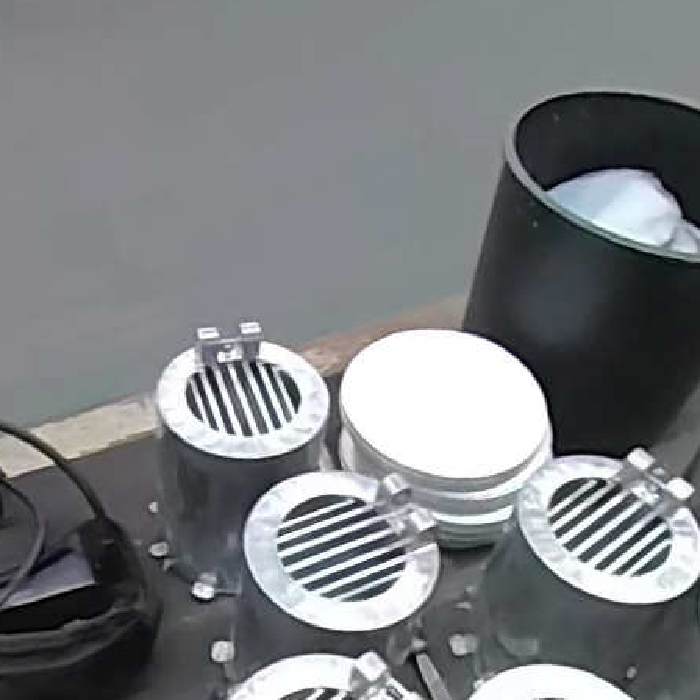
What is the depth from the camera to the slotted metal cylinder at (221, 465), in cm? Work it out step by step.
Edge pixels: (215, 326), (223, 591)
True size across the view ≈ 14.4 cm
Size in pixels = √((223 - 215)² + (591 - 326)²) = 265 px
Focal length ≈ 900 px
Distance = focal length × true size / size in pixels = 900 × 14.4 / 265 = 48.9 cm
